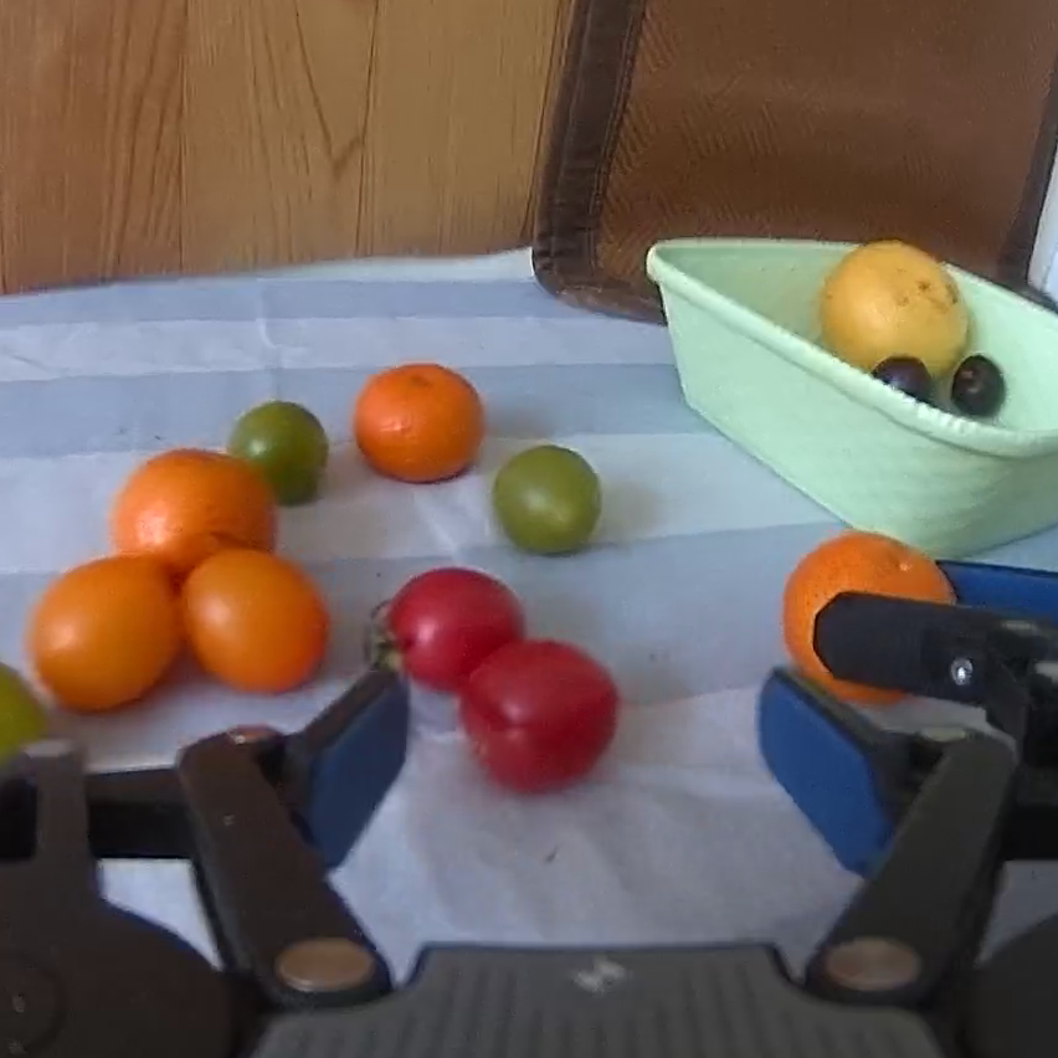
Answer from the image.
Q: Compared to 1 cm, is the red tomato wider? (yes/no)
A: Yes.
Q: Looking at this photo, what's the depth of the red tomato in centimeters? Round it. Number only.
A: 17
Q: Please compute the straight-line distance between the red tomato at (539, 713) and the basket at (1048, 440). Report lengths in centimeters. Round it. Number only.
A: 16
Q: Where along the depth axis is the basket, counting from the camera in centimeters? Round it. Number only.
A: 23
